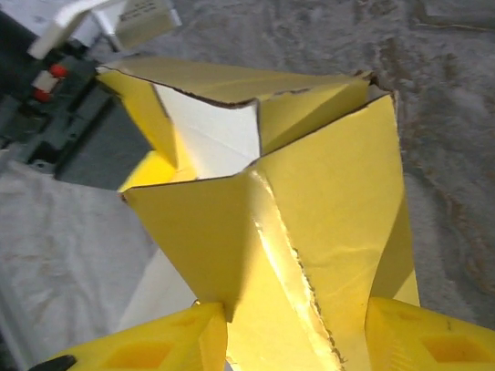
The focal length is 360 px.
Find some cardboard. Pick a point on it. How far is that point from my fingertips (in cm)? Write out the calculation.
Where the fingertips would meet: pixel (296, 317), depth ≈ 9.3 cm
Cardboard: pixel (288, 230), depth ≈ 7.1 cm
Forward = object depth - fingertip depth = 7.1 - 9.3 = -2.2 cm
Right of the fingertips ≈ -0.2 cm
Down from the fingertips ≈ -2.6 cm
Straight-line distance = sqrt(forward^2 + right^2 + down^2) = sqrt((-2.2)^2 + (-0.2)^2 + (-2.6)^2) = 3.4 cm
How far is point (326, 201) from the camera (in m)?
0.075
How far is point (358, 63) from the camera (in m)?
0.393
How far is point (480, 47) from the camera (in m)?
0.343
